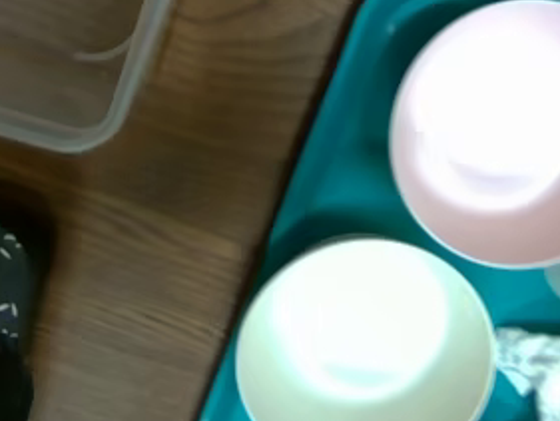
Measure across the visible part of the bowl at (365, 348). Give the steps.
Real size ~ 11.9 cm
Edges: (236, 357), (493, 357)
Size in pixels = 493 - 236 = 257 px
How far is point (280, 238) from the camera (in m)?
0.326
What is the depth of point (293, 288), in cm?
31.4
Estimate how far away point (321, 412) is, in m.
0.328
